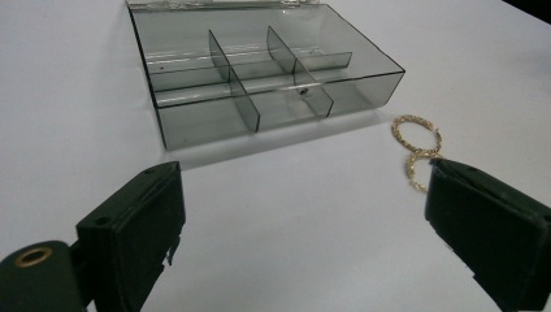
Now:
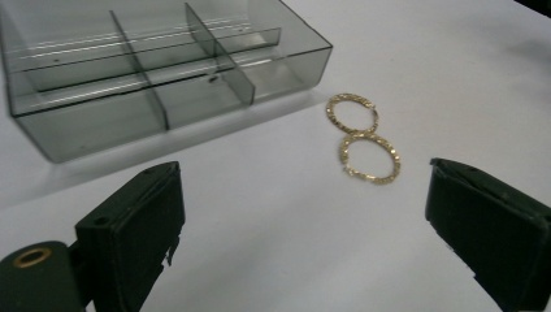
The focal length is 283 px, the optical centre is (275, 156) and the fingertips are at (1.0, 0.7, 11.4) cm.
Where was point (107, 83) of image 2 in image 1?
[201, 90]
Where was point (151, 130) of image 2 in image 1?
[240, 132]
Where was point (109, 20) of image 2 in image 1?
[207, 37]
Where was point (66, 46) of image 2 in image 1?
[168, 57]
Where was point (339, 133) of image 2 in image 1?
[404, 150]
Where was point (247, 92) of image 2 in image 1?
[324, 107]
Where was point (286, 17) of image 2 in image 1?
[359, 43]
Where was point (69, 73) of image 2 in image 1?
[177, 79]
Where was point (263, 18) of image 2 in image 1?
[334, 43]
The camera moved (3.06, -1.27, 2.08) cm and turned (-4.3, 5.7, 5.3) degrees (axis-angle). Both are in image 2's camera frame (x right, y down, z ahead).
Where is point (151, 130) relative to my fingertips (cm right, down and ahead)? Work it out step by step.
In image 1: (240, 132)
Lens distortion: small
With the camera's turn undone = (240, 132) rotated by (4.3, -5.7, -5.3) degrees = (207, 115)
Shift in x = 207 - 151 = 56 px
Pixels from centre = 207 - 275 = -68 px
Depth = (focal length × move right - pixels from centre × move ahead) / shift = (283 × 3.06 - (-68) × 2.08) / 56 = (865.98 - (-141.44)) / 56 = 1007.42 / 56 = 18.0 cm
Right of the camera = (x - centre x) × depth / focal length = (151 - 275) × 18.0 / 283 = -7.9 cm
Down from the camera = (y - centre y) × depth / focal length = (130 - 156) × 18.0 / 283 = -1.7 cm
From the fingertips = (right, down, depth) - fingertips = (-7.9, -1.7, 18.0) - (1.0, 0.7, 11.4) = (-8.9, -2.4, 6.6) cm
Between the fingers? no
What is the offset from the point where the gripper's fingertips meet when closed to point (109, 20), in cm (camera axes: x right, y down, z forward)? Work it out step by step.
In image 1: (207, 37)
Lens distortion: small
With the camera's turn undone = (207, 37) rotated by (4.3, -5.7, -5.3) degrees = (161, 16)
Shift in x = 161 - 109 = 52 px
Pixels from centre = 161 - 275 = -114 px
Depth = (focal length × move right - pixels from centre × move ahead) / shift = (283 × 3.06 - (-114) × 2.08) / 52 = (865.98 - (-237.12)) / 52 = 1103.1 / 52 = 21.2 cm
Right of the camera ≈ -12.6 cm
Down from the camera ≈ -10.3 cm
From the fingertips = (right, down, depth) - fingertips = (-12.6, -10.3, 21.2) - (1.0, 0.7, 11.4) = (-13.6, -11.0, 9.8) cm
Between the fingers? no
